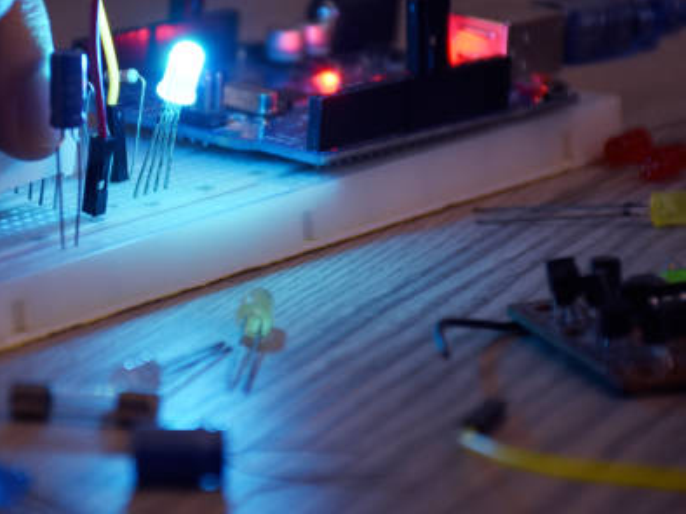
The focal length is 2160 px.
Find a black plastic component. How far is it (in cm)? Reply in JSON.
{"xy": [408, 105], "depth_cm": 35.1}
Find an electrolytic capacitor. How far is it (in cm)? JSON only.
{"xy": [68, 119], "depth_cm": 30.0}
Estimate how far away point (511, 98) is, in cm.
37.3
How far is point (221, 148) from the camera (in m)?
0.352
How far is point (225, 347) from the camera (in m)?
0.294
